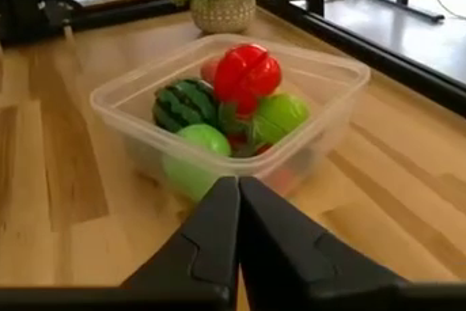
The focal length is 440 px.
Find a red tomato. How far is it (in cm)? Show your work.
Location: (247, 79)
Edges: (221, 100), (268, 53)
Size in pixels = √((268 − 221)² + (100 − 53)²) = 66 px
Real size ≈ 5.1 cm
Distance = focal length × real size ÷ size in pixels = 440 × 5.1 ÷ 66 = 34.0 cm
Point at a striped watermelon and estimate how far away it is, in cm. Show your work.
Location: (184, 106)
Edges: (153, 109), (215, 101)
Size in pixels = √((215 − 153)² + (109 − 101)²) = 63 px
Real size ≈ 5.2 cm
Distance = focal length × real size ÷ size in pixels = 440 × 5.2 ÷ 63 = 36.3 cm
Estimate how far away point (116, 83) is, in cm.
36.9
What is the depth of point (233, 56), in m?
0.35
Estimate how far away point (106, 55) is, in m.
0.62
